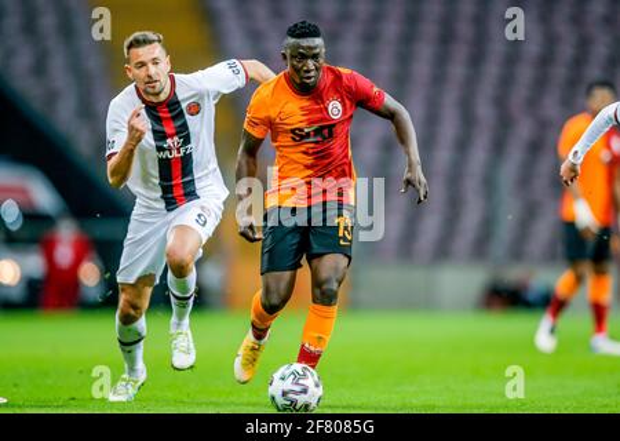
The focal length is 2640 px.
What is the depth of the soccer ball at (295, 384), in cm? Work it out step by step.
Endpoints: (267, 388), (323, 388)
True size ≈ 30.8 cm
Apparent size = 323 − 267 = 56 px
Distance from the camera = focal length × true size ÷ apparent size = 2640 × 30.8 ÷ 56 = 1452.0 cm
